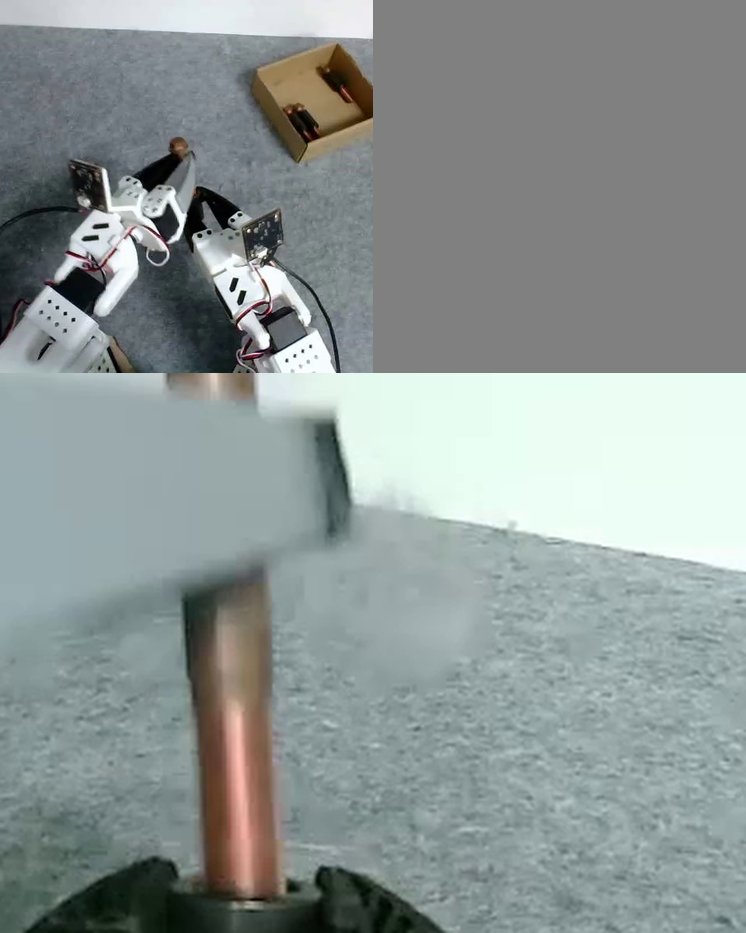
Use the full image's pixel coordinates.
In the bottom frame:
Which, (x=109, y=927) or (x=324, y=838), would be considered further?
(x=324, y=838)

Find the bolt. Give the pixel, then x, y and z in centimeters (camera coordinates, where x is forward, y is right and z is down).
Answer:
[230,739], at (12.1, -1.7, 1.0)

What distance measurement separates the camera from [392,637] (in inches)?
16.66

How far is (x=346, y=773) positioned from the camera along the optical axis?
1.137 feet

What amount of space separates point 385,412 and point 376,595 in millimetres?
106

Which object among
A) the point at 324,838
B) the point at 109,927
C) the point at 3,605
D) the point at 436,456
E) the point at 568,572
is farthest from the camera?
the point at 436,456

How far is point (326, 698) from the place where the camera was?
0.39 metres

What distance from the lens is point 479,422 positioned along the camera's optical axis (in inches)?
19.18

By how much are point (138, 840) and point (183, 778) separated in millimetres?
33

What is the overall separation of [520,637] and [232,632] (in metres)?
0.31

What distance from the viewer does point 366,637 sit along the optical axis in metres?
0.42

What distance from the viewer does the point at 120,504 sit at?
89 millimetres

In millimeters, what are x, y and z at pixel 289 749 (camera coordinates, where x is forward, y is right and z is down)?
(359, -29, 34)

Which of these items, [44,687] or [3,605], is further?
[44,687]

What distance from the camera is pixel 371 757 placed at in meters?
0.35

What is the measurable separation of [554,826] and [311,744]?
9.0 centimetres

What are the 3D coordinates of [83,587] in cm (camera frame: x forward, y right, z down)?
(8.3, -2.3, -0.5)

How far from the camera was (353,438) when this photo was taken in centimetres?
52.0
